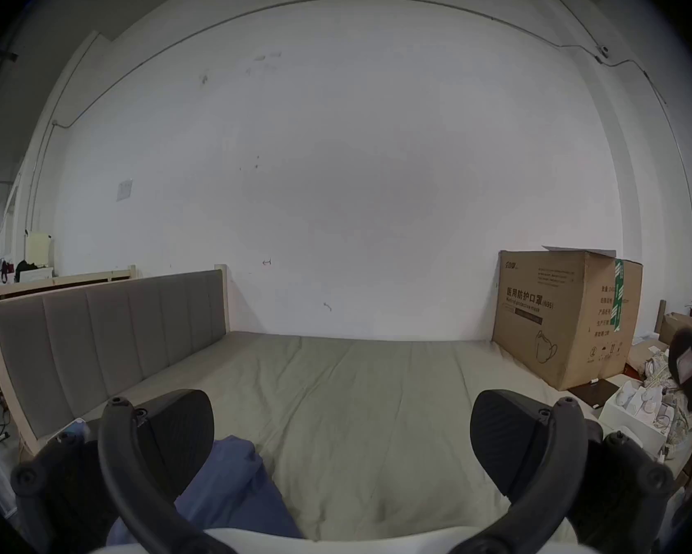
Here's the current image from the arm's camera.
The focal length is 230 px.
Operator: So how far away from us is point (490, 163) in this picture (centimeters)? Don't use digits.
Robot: one hundred four centimetres
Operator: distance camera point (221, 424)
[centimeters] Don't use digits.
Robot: forty-six centimetres
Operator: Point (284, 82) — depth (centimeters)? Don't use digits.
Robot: one hundred ten centimetres
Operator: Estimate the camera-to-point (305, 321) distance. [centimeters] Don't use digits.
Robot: one hundred twenty centimetres
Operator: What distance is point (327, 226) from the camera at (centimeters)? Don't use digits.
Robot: one hundred fifteen centimetres
